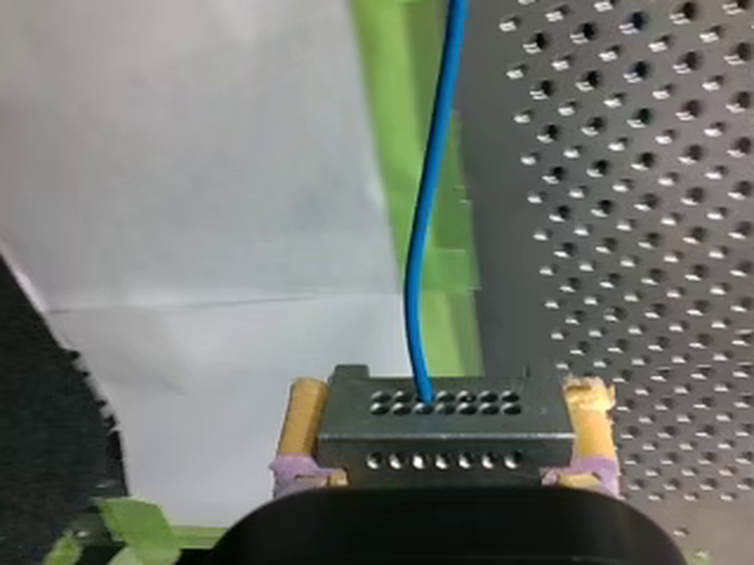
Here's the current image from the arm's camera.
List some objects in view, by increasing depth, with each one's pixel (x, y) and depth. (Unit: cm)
green tape: [401, 41]; 31.9 cm
green tape: [187, 537]; 56.8 cm
green tape: [144, 528]; 57.2 cm

